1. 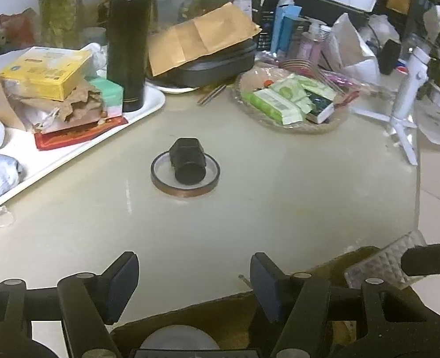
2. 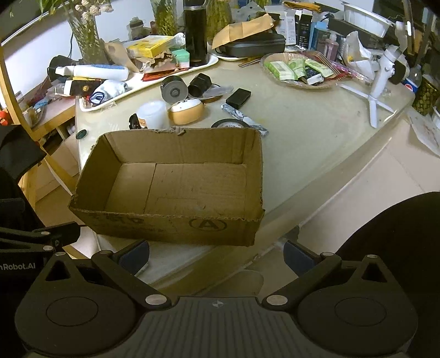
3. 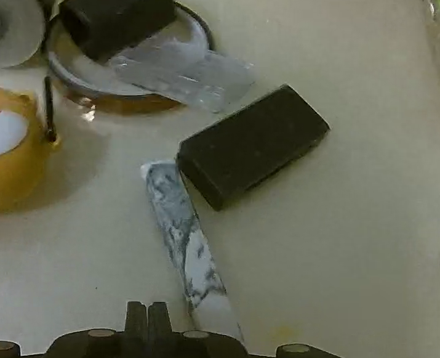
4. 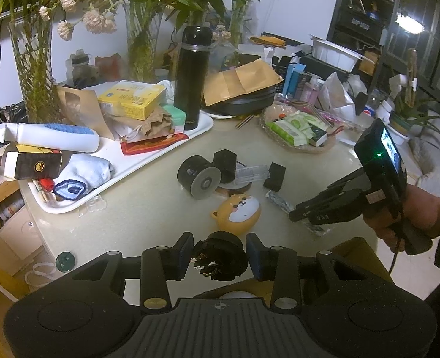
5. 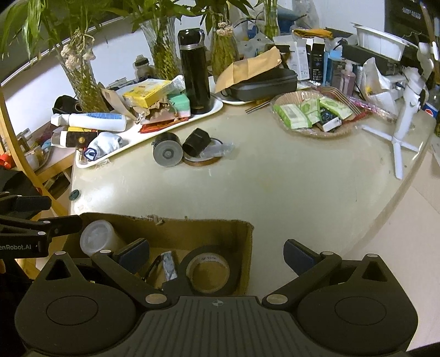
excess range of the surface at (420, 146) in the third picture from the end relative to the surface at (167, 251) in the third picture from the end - 5.6 cm.
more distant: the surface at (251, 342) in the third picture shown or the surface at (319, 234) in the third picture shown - The surface at (319, 234) in the third picture shown.
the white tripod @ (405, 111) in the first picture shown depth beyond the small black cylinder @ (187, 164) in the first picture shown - 20.4 cm.
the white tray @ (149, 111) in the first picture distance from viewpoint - 49.3 cm.
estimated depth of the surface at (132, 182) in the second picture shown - 30.4 cm.
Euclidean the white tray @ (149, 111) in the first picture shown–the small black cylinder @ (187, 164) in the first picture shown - 15.6 cm.
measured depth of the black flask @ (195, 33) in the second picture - 45.0 cm.
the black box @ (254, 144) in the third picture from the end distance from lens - 19.8 cm.
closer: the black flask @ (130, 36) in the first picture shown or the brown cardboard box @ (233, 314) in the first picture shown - The brown cardboard box.
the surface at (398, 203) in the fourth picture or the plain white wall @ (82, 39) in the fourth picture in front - The surface at (398, 203) in the fourth picture.
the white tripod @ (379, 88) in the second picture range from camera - 37.6 cm.
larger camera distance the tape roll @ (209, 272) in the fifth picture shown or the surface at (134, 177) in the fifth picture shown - The surface at (134, 177) in the fifth picture shown.
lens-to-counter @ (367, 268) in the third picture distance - 19.5 cm.
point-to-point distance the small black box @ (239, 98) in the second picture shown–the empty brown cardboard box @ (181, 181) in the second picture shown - 23.9 cm.
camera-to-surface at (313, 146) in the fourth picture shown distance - 52.5 cm.
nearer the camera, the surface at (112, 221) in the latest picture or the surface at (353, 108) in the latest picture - The surface at (112, 221) in the latest picture.
